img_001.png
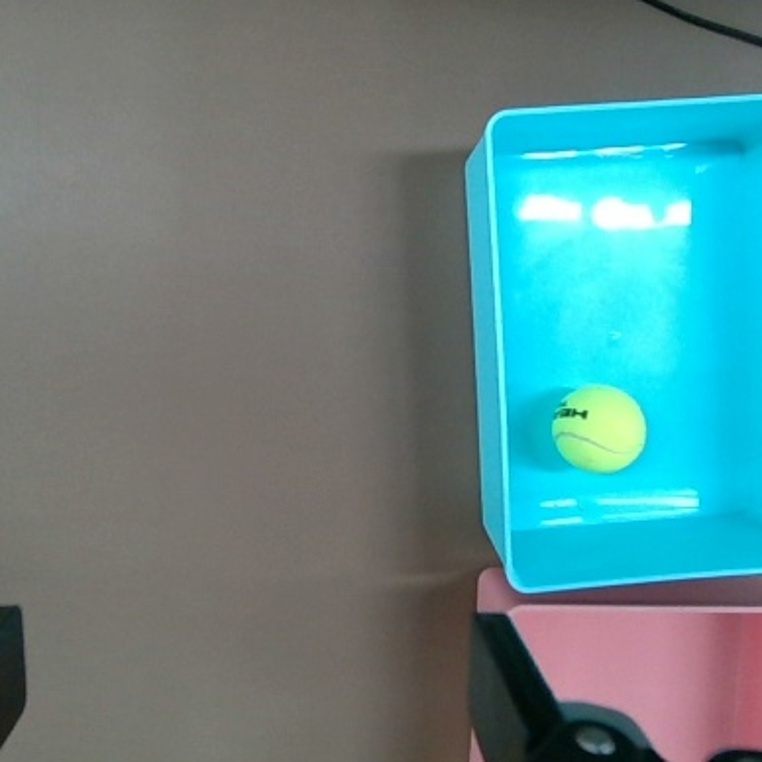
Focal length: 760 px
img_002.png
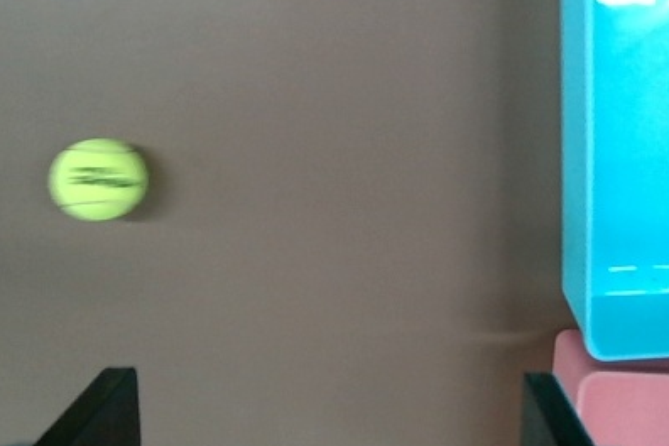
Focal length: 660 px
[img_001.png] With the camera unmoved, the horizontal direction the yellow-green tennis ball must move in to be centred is left.
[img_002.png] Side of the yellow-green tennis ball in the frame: left.
